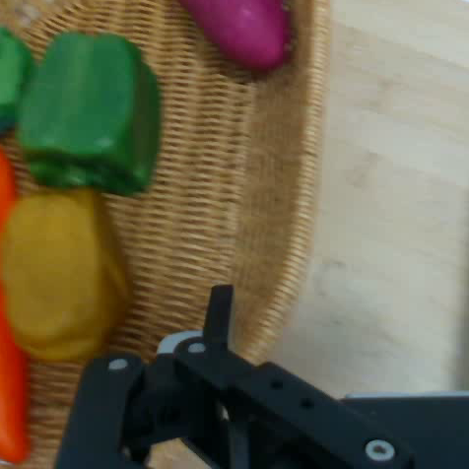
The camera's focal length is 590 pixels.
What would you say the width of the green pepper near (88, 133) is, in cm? 7.2
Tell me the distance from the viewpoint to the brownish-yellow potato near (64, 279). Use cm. 27.8
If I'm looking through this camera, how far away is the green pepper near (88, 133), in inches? 11.4
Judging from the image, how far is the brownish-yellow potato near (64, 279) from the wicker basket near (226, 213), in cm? 9.5
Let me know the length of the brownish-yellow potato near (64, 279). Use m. 0.084
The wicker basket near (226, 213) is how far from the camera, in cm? 33.1
